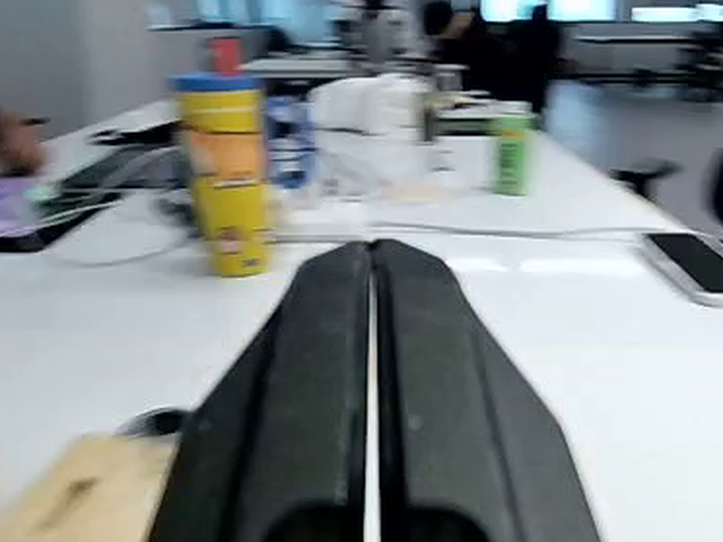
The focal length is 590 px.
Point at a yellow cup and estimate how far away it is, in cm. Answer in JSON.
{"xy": [222, 107], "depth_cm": 56.5}
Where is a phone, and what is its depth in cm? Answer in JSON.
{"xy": [698, 263], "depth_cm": 60.9}
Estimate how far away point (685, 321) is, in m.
0.52
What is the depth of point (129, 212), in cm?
86.9
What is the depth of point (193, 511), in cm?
5.7
